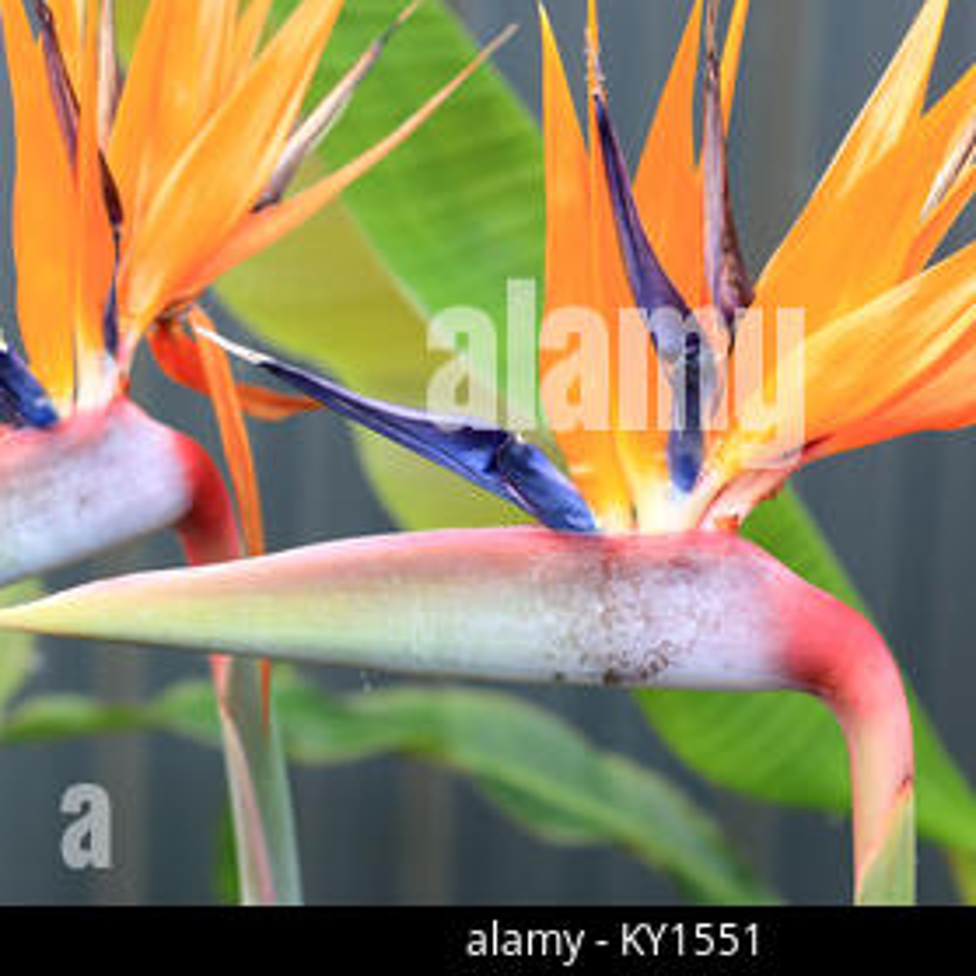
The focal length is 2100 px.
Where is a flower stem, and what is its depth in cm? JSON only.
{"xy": [246, 725], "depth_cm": 44.4}
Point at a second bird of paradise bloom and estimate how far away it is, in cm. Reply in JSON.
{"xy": [718, 439], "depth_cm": 39.7}
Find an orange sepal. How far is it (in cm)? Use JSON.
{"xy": [36, 197], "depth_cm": 41.4}
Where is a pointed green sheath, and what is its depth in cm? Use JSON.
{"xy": [540, 627], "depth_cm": 36.0}
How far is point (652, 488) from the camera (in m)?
0.395
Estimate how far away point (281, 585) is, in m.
0.350
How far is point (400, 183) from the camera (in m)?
0.643
